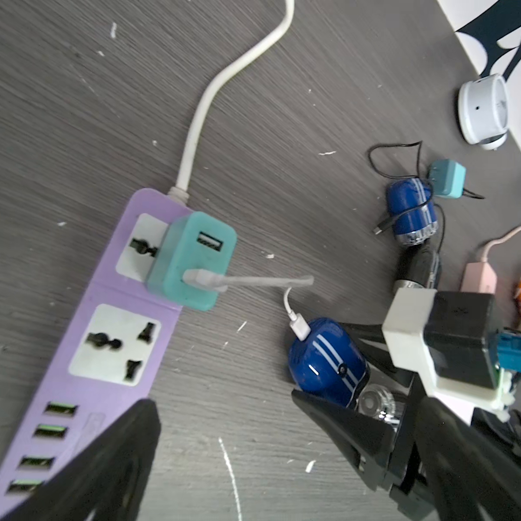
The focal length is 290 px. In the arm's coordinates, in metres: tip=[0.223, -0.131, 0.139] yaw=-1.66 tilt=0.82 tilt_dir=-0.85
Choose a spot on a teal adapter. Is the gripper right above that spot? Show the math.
Teal adapter: pixel (200, 241)
Where the gripper would land: (173, 347)
Offset right in the image: about -0.010 m (measured parallel to the ground, though from here the point appears right of the landing spot)
Offset up in the image: about 0.058 m
Image right, in the arm's axes = (cos(yaw), sin(yaw)) = (cos(-1.66), sin(-1.66)) = (-0.089, -0.996)
Image up, in the arm's axes = (-sin(yaw), cos(yaw)) = (0.996, -0.089)
Move = offset right * image right + offset up * image up = -0.010 * (-0.089, -0.996) + 0.058 * (0.996, -0.089) = (0.059, 0.005) m
Target = tip + move = (0.223, -0.131) + (0.059, 0.005) = (0.282, -0.126) m
Length of the move = sqrt(0.059^2 + 0.005^2) = 0.059 m
Lined up (within 0.02 m)? 0.059 >= 0.02, so no
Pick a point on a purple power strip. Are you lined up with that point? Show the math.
Purple power strip: pixel (116, 306)
Where the gripper would land: (173, 347)
Offset right in the image: about -0.038 m
Offset up in the image: about 0.029 m
Image right, in the arm's axes = (cos(yaw), sin(yaw)) = (cos(-1.66), sin(-1.66)) = (-0.089, -0.996)
Image up, in the arm's axes = (-sin(yaw), cos(yaw)) = (0.996, -0.089)
Move = offset right * image right + offset up * image up = -0.038 * (-0.089, -0.996) + 0.029 * (0.996, -0.089) = (0.032, 0.035) m
Target = tip + move = (0.223, -0.131) + (0.032, 0.035) = (0.255, -0.096) m
Length of the move = sqrt(0.032^2 + 0.035^2) = 0.047 m
Lined up (within 0.02 m)? 0.047 >= 0.02, so no
